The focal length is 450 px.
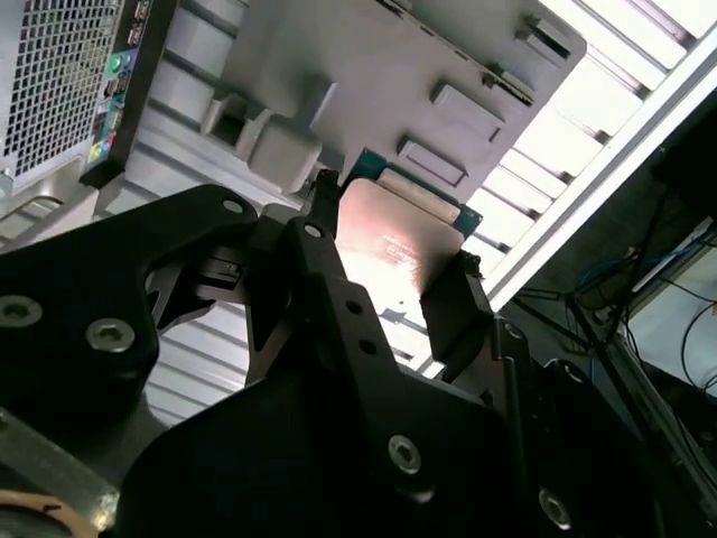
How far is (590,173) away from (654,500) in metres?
0.34

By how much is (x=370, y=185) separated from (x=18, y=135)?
0.667 feet

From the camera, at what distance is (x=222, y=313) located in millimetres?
462

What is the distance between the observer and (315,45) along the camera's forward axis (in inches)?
12.43

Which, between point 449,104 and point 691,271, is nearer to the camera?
point 449,104

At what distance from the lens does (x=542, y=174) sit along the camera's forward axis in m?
0.37

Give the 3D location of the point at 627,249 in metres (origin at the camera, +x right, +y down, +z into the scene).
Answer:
(0.832, -0.054, 1.351)

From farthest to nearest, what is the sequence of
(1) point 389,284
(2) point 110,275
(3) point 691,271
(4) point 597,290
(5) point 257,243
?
1. (4) point 597,290
2. (3) point 691,271
3. (1) point 389,284
4. (5) point 257,243
5. (2) point 110,275

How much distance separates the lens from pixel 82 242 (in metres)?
0.08

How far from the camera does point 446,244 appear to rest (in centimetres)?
14.6

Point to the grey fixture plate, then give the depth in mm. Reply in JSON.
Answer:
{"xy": [369, 68], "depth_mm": 323}

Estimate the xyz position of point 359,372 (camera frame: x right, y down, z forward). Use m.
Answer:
(0.000, 0.017, 0.071)

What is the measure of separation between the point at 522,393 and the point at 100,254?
0.274ft

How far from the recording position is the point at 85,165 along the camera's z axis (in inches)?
12.70

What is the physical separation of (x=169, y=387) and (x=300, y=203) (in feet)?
0.99

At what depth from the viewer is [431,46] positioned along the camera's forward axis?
313 millimetres

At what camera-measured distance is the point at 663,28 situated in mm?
306

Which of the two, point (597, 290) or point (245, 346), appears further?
point (597, 290)
